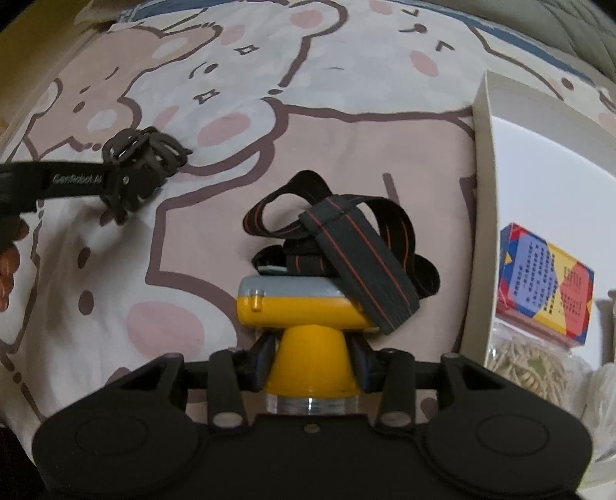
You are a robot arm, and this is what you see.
<question>Tell me which of the headlamp at (308, 308) and the spot at (516, 333) is more distant from the lens. Reply in plain English.</question>
<answer>In terms of distance to the camera, between the headlamp at (308, 308) and the spot at (516, 333) the larger belongs to the spot at (516, 333).</answer>
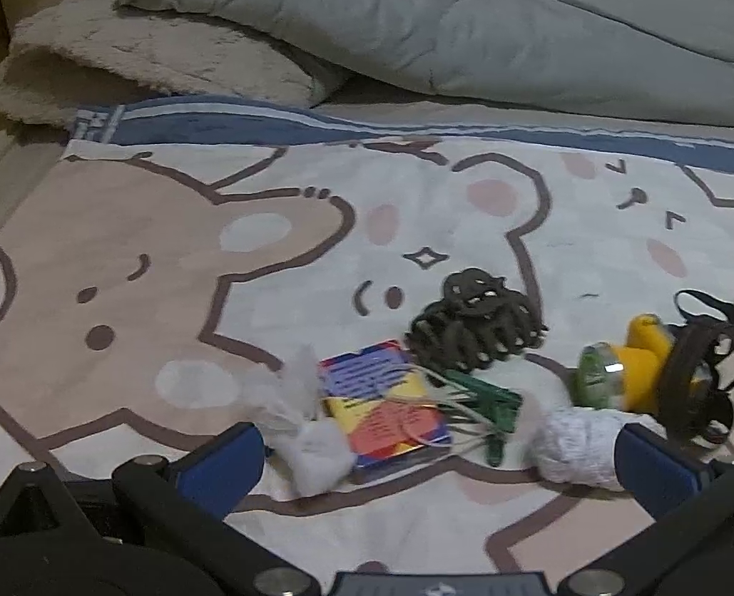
<question>Tell me which of the colorful card pack at (386, 403) and the bear blanket at (169, 238) is more distant from the lens. Reply in plain English.</question>
<answer>In terms of distance to the camera, between the colorful card pack at (386, 403) and the bear blanket at (169, 238) the larger belongs to the bear blanket.</answer>
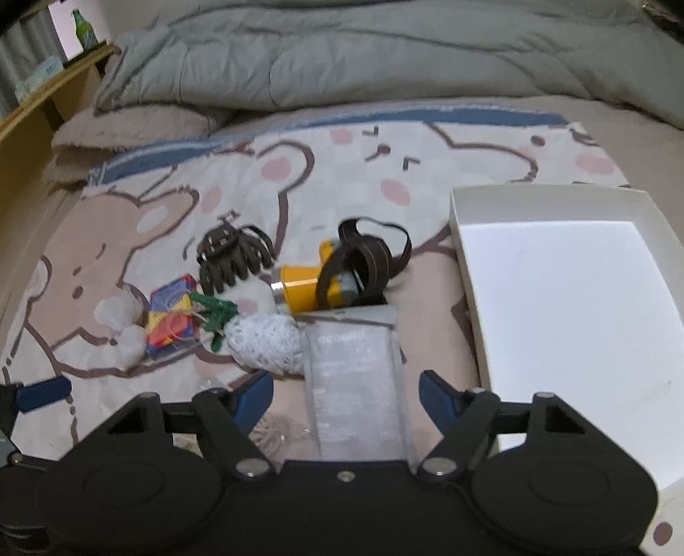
<question>Tell me which of the spot at (268, 258) and the open white box at (577, 308) is more distant from the lens. Reply in plain English.</question>
<answer>In terms of distance to the camera, between the spot at (268, 258) and the open white box at (577, 308) the larger belongs to the spot at (268, 258).</answer>
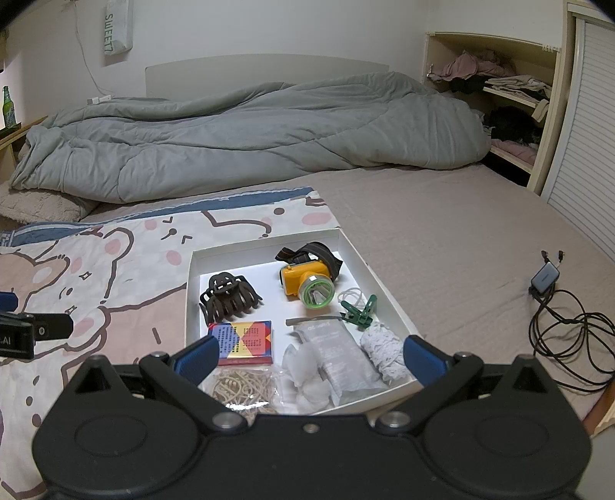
<question>Tell me which of the shallow white box at (191, 292) and the crumpled grey duvet at (250, 135) is more distant from the lens. Reply in plain English.</question>
<answer>In terms of distance to the camera, between the shallow white box at (191, 292) and the crumpled grey duvet at (250, 135) the larger belongs to the crumpled grey duvet.</answer>
